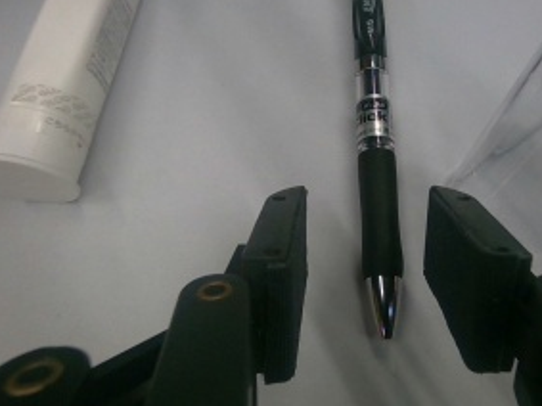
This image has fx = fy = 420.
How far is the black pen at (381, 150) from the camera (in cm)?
13.2
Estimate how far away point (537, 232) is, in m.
0.129
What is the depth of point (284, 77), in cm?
15.0
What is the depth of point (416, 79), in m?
0.151
